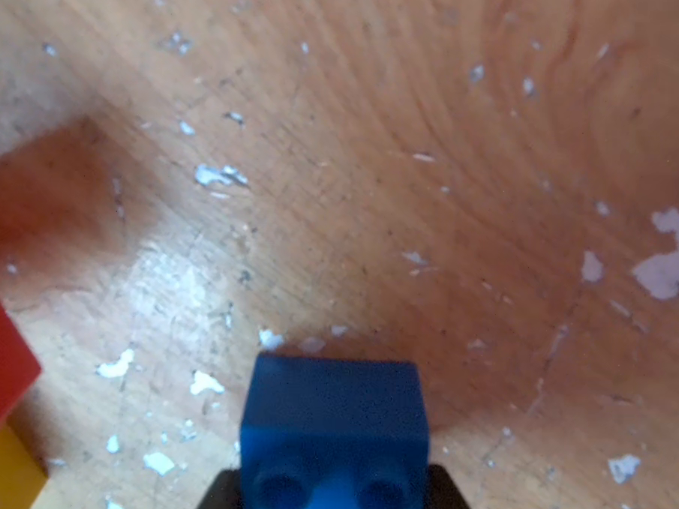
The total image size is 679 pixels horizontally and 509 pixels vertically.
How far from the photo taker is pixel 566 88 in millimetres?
82

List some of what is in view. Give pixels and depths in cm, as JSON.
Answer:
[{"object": "blue studded plastic brick", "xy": [334, 424], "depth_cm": 8.8}]

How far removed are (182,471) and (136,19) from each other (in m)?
0.088

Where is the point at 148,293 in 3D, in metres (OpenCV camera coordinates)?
(-0.037, 0.007, 0.098)

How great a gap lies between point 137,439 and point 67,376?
0.064 ft

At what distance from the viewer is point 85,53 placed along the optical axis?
3.18 inches

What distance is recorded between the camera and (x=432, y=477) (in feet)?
0.311

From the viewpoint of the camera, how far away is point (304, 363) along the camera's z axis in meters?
0.101

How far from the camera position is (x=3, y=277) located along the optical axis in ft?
0.318

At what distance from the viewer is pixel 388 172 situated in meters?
0.088

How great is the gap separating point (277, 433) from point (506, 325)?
4.7cm

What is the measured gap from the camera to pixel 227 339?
0.334 feet

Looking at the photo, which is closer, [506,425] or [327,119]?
[327,119]

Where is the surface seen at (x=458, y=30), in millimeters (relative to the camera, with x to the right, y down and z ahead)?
(19, -34, 79)

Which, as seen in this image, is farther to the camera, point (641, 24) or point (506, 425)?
point (506, 425)

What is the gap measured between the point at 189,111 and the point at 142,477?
78mm

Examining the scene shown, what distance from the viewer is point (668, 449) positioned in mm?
111
